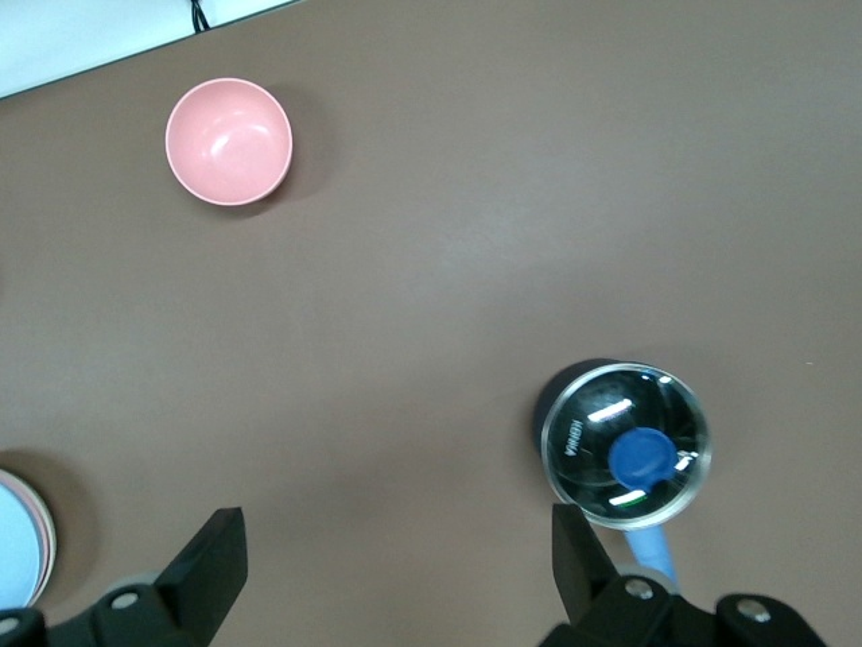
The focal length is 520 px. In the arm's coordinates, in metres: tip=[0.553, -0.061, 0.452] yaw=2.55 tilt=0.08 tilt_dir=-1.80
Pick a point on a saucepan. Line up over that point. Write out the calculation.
Saucepan: at (626, 442)
Going straight down, the gripper lands at: (433, 361)
Offset right in the image: about 0.192 m
Offset up in the image: about -0.072 m
Image right, in the arm's axes = (cos(yaw), sin(yaw)) = (cos(2.55), sin(2.55)) = (-0.830, 0.558)
Image up, in the arm's axes = (-sin(yaw), cos(yaw)) = (-0.558, -0.830)
Move = offset right * image right + offset up * image up = 0.192 * (-0.830, 0.558) + (-0.072) * (-0.558, -0.830) = (-0.119, 0.167) m
New position = tip + move = (0.553, -0.061) + (-0.119, 0.167) = (0.434, 0.106) m
Distance to move = sqrt((-0.119)^2 + 0.167^2) = 0.205 m
Lined up to begin with (within 0.02 m)? 0.205 >= 0.02, so no
